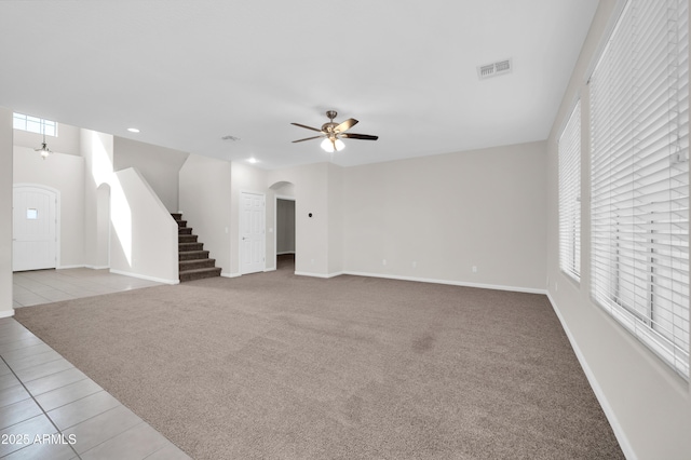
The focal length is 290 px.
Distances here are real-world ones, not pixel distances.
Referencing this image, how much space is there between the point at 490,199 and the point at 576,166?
2.69 m

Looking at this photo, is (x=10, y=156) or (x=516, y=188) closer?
(x=10, y=156)

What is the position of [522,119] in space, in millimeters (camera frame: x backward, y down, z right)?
(-4191, -1605, 2560)

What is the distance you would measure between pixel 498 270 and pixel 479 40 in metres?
4.34

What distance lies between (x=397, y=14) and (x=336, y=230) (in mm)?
5354

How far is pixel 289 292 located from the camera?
5.36 m

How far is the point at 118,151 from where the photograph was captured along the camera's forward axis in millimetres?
7602

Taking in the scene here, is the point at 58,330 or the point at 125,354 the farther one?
the point at 58,330

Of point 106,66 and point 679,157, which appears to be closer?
point 679,157

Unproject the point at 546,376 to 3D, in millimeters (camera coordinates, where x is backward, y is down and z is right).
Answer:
(-2346, 1187, 1634)

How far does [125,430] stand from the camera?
172cm

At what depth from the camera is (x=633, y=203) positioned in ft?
5.14

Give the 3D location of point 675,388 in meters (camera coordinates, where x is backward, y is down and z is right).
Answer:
(-1.10, 0.60, 1.25)

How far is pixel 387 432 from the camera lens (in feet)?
5.55

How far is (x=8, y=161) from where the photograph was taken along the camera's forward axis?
388cm

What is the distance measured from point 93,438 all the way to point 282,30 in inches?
119

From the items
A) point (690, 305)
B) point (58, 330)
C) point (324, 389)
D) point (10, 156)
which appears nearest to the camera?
point (690, 305)

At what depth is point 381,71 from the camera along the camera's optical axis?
2896mm

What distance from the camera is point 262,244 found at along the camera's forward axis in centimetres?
784

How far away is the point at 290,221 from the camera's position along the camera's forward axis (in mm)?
12656

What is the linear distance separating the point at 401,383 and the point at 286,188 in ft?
27.8

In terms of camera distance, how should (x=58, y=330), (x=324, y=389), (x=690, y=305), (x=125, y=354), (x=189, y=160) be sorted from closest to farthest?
(x=690, y=305) → (x=324, y=389) → (x=125, y=354) → (x=58, y=330) → (x=189, y=160)

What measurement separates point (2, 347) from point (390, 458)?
392cm
